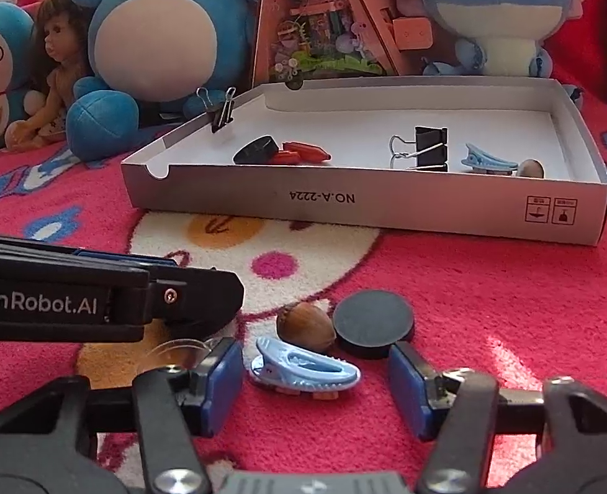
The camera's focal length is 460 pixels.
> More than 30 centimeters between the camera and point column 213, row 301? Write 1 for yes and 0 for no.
0
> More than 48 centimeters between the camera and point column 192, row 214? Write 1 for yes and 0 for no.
0
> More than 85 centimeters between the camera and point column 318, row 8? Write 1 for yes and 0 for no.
0
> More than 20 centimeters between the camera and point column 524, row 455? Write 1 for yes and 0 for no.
0
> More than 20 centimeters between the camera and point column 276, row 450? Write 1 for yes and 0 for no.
0
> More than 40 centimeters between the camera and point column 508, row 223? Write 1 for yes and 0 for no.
0
